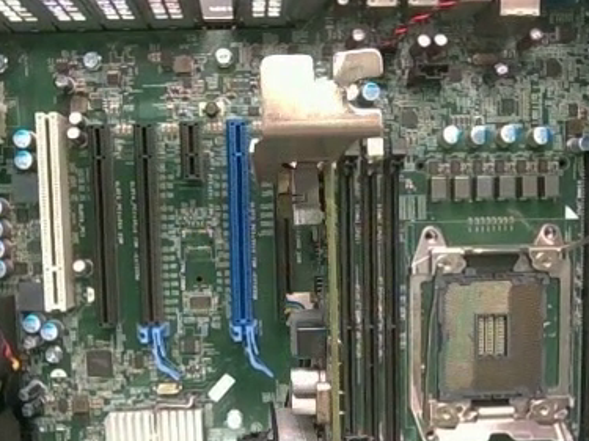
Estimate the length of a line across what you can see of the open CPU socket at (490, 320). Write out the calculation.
True span ≈ 8.2 cm
Endpoints: (490, 247), (490, 424)
Apparent span = 424 − 247 = 177 px
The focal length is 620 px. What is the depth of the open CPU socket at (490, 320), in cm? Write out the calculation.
Depth = focal length × true span / apparent span = 620 × 8.2 / 177 = 28.7 cm
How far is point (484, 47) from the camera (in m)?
0.28
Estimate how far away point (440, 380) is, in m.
0.29
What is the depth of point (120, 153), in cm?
27.7
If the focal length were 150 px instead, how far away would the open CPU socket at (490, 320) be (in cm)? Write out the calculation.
Depth = focal length × true span / apparent span = 150 × 8.2 / 177 = 6.9 cm
